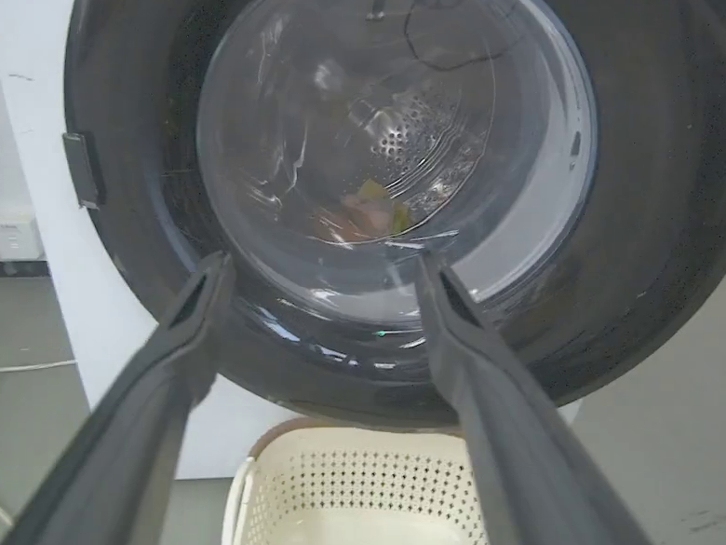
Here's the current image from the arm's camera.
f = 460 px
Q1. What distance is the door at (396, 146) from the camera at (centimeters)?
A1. 43.8 cm

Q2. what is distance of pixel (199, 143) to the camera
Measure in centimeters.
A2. 38.6 cm

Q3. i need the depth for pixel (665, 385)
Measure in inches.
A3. 34.0 in

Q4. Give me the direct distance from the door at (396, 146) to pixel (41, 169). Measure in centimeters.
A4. 32.1 cm

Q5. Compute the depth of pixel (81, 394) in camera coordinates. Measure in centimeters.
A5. 74.3 cm

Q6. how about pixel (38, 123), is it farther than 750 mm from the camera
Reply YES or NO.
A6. NO

